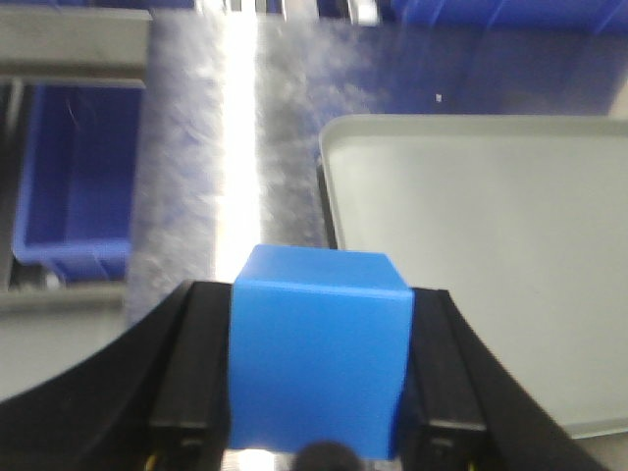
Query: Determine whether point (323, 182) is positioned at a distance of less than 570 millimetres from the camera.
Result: yep
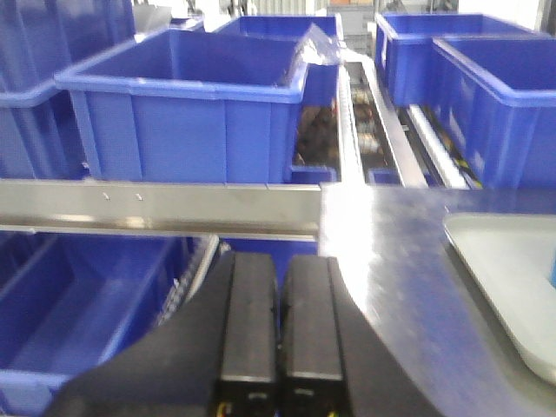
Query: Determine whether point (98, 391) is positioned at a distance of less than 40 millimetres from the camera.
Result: nope
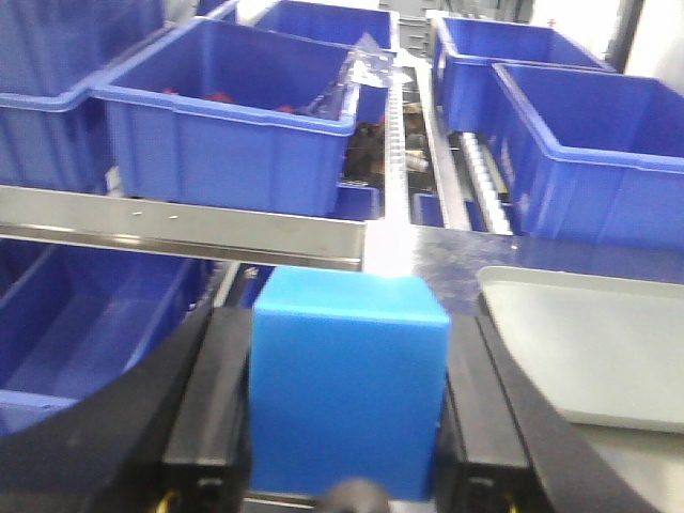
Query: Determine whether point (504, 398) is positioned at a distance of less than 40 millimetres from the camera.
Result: nope
